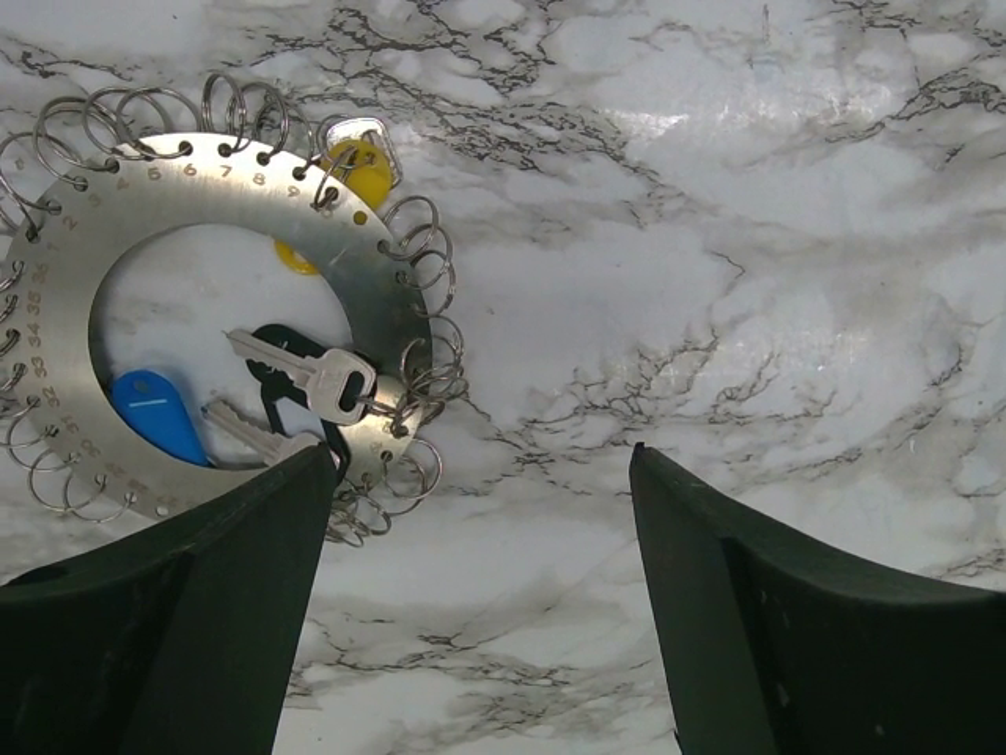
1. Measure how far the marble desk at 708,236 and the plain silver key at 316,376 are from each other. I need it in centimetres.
14.6 cm
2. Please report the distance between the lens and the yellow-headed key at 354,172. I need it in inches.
7.7 in
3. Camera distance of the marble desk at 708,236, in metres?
0.218 m
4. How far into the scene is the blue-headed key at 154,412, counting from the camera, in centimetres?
21.0 cm
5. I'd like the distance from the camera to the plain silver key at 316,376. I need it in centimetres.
21.2 cm
